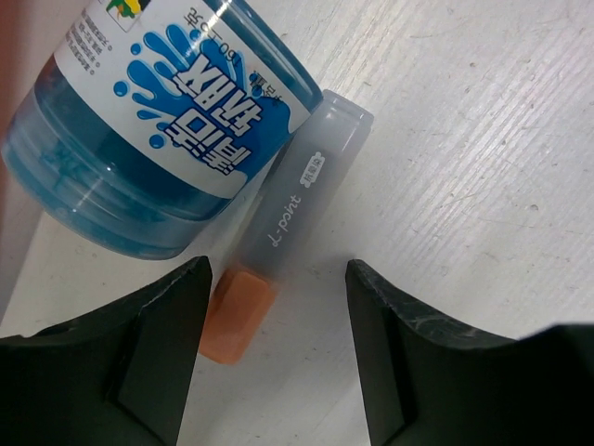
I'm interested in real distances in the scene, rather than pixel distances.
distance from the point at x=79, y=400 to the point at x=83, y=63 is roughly 0.071m
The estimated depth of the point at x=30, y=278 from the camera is 0.168m.
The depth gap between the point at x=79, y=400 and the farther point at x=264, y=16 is 0.074m.
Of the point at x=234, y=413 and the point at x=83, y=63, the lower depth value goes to the point at x=83, y=63.
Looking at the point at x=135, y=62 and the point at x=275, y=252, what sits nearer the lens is the point at x=135, y=62.
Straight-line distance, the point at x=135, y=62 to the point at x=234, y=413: 0.155m.
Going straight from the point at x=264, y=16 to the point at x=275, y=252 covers 0.089m.
